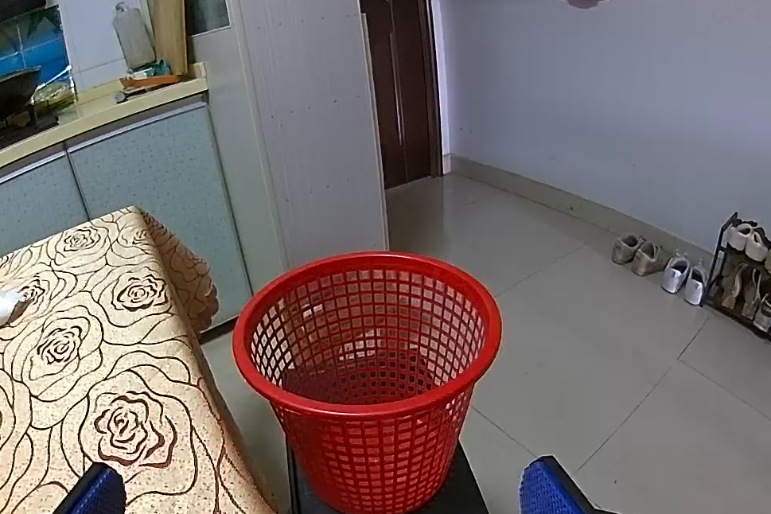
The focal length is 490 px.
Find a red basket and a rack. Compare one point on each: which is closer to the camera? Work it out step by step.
Red basket: pixel (368, 352), depth ≈ 49.6 cm
Rack: pixel (718, 262), depth ≈ 125.8 cm
Comparison: 49.6 < 125.8
Answer: red basket
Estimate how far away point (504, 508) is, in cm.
91.8
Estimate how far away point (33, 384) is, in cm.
35.4
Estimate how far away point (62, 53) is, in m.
1.282
